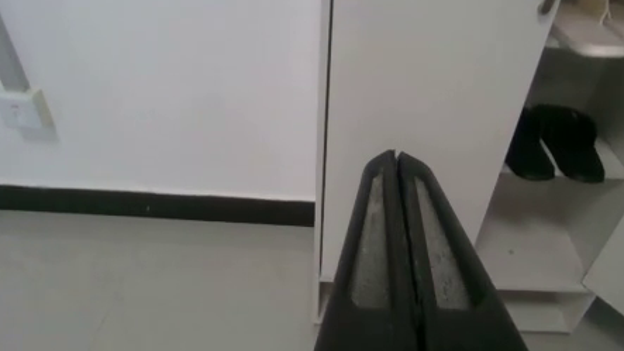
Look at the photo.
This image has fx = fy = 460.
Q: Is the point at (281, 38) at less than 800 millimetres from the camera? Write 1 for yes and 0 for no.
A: 1
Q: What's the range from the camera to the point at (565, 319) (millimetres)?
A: 521 millimetres
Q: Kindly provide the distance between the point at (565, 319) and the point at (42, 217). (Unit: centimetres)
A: 69.4 centimetres
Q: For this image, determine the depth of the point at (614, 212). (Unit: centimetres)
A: 43.2 centimetres
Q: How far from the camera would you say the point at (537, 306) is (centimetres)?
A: 53.7 centimetres
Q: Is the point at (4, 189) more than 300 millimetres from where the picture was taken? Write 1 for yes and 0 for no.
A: 1
